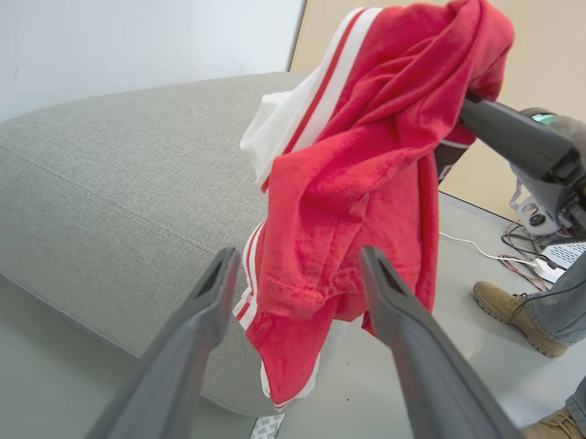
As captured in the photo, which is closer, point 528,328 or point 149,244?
point 149,244

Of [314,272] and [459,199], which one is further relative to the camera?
[459,199]

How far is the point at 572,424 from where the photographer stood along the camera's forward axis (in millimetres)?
521

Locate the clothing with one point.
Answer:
(353,171)

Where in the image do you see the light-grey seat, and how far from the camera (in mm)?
[115,171], 335 mm

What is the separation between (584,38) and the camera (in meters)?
0.98

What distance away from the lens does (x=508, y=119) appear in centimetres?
13.6

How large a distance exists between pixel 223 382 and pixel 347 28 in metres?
0.36

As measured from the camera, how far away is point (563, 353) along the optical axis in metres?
0.75

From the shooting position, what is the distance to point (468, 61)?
0.352 feet

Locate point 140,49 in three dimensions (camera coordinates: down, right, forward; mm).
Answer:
(-382, -344, 645)

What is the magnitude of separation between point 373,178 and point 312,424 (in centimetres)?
50.1

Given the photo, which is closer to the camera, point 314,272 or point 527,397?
point 314,272

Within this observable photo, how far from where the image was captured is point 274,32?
1.15 m

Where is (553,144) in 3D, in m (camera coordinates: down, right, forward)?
(-0.034, 0.119, 0.133)

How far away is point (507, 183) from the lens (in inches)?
51.28

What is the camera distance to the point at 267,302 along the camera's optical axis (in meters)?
0.12

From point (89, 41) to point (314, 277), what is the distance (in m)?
0.67

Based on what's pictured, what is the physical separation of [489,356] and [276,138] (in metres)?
0.82
